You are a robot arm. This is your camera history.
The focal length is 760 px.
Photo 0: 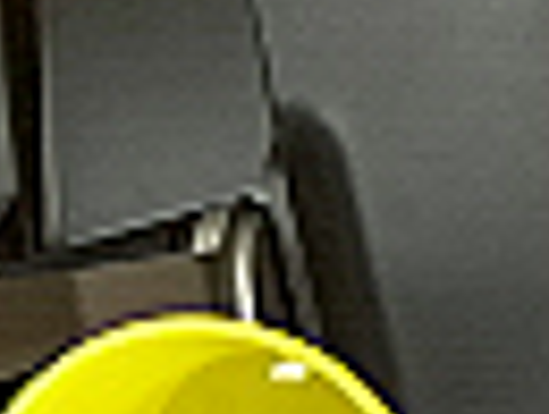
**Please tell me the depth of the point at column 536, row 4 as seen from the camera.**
41.0 cm

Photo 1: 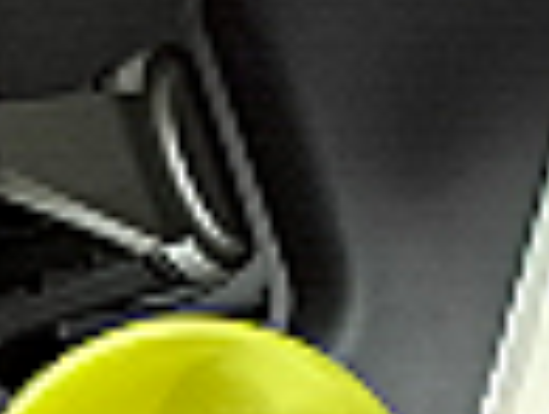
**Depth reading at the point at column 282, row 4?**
42.6 cm

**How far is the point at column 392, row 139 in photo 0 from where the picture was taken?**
42.4 cm

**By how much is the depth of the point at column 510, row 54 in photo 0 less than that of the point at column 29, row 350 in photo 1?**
6.9 cm

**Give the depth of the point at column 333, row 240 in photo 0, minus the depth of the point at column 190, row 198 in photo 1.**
6.0 cm

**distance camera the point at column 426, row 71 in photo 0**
42.6 cm

